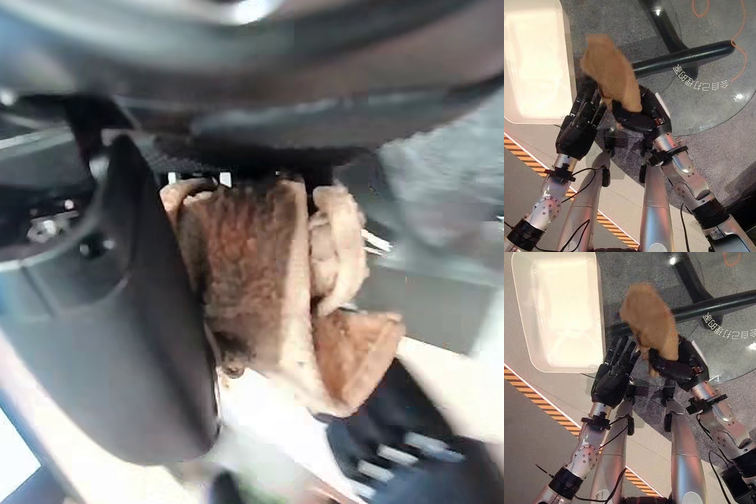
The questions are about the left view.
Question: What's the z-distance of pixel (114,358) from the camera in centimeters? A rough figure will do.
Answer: Approximately 7 cm

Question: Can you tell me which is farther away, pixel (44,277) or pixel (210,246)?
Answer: Pixel (210,246)

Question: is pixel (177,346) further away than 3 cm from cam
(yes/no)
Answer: Yes

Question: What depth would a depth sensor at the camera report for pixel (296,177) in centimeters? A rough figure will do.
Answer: Approximately 9 cm

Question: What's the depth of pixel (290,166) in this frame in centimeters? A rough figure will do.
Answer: Approximately 8 cm

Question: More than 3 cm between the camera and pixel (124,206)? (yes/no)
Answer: Yes

